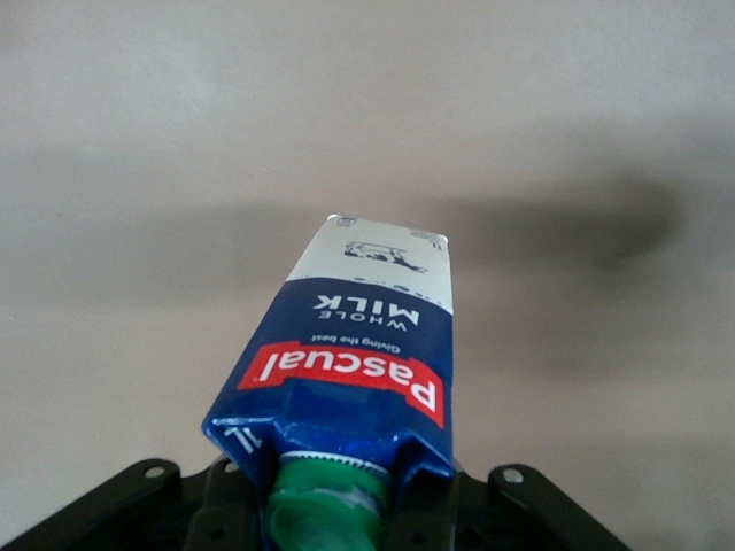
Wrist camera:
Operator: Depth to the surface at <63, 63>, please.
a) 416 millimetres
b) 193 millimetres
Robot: a) 416 millimetres
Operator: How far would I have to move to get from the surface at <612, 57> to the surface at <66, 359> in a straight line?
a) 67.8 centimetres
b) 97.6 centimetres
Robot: a) 67.8 centimetres
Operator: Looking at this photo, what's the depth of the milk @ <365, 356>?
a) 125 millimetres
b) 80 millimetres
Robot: a) 125 millimetres
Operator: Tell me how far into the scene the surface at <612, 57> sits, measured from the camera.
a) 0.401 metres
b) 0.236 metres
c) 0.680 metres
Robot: a) 0.401 metres
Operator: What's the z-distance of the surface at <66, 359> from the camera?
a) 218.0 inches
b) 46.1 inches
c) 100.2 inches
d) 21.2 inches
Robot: d) 21.2 inches
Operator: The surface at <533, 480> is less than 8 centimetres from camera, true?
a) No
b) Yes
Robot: a) No
